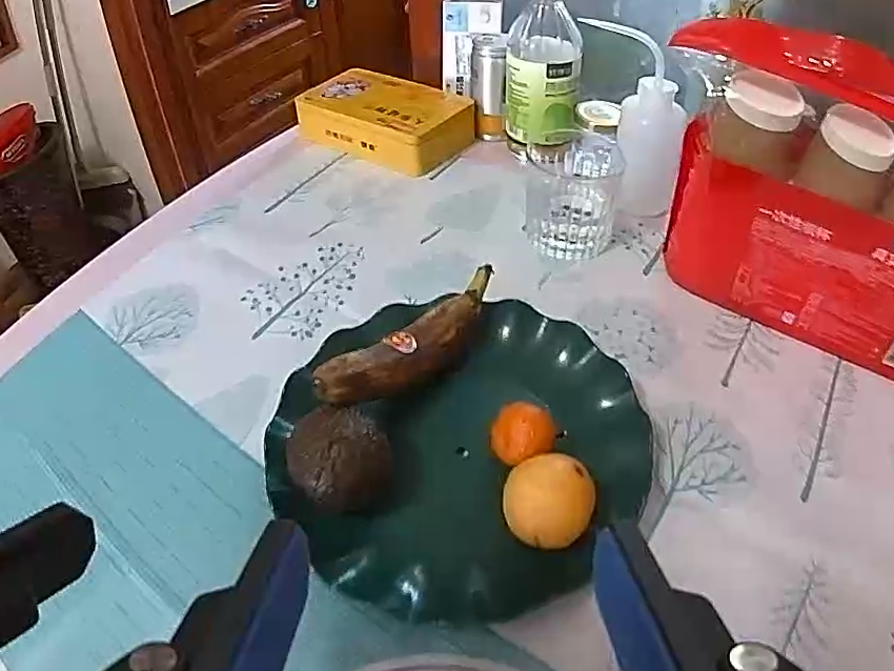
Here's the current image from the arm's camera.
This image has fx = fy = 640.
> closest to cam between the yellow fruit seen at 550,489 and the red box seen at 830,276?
yellow fruit
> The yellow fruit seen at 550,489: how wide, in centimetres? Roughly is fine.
5
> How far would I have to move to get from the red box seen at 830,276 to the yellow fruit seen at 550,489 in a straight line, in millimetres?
263
